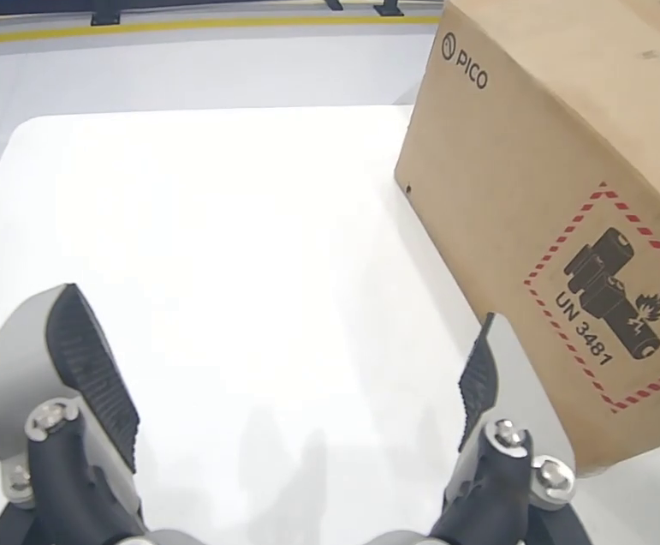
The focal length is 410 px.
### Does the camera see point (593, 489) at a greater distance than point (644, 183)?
yep

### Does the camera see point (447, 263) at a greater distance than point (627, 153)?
yep

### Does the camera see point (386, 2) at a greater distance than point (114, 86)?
yep

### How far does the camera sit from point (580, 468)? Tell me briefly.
26.3 centimeters.

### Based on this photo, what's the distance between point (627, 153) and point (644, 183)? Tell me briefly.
Looks like 1.8 centimeters.

